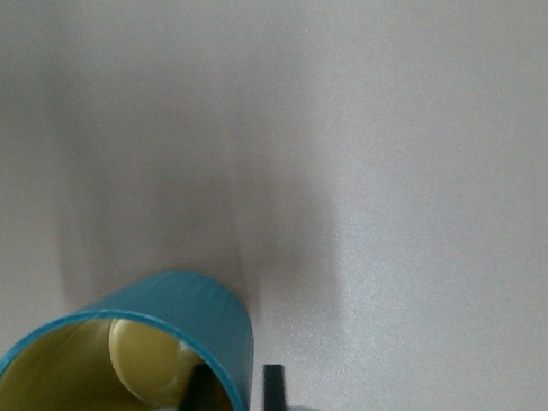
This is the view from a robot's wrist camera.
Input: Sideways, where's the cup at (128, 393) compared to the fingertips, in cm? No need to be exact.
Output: 6 cm to the left or so.
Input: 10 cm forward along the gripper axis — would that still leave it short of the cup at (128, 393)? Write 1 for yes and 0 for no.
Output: 0
